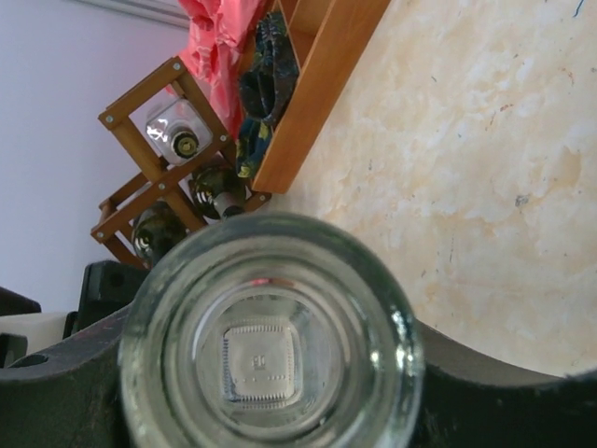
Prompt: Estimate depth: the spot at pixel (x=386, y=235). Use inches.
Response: That's 13.0 in.

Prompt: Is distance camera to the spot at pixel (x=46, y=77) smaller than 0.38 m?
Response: no

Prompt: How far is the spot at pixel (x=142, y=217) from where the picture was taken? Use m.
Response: Around 0.565 m.

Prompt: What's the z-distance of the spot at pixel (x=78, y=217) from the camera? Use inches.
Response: The spot at pixel (x=78, y=217) sits about 29.7 in away.

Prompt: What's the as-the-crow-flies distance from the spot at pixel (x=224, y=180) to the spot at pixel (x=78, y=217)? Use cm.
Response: About 39.3 cm apart.

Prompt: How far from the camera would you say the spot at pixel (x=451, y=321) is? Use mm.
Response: Looks like 260 mm.

